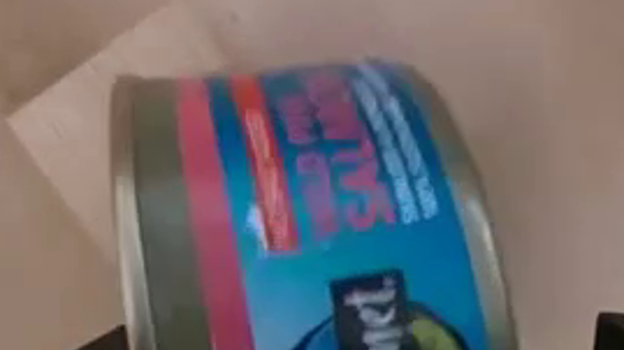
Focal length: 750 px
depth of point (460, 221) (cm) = 8.6
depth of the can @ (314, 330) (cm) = 8.0
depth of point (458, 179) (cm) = 8.9
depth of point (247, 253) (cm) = 8.1
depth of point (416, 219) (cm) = 8.5
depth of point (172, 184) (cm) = 8.4
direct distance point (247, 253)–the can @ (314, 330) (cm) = 1.1
